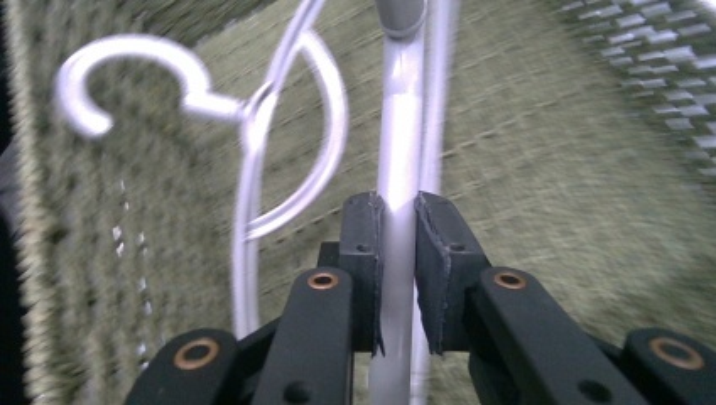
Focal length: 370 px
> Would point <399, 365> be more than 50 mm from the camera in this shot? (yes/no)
yes
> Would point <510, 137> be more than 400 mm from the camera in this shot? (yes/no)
no
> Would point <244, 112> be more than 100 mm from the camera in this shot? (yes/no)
yes
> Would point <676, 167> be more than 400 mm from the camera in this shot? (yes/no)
no
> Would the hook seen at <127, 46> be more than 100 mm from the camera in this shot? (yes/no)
yes
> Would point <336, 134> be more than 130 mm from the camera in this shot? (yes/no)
yes
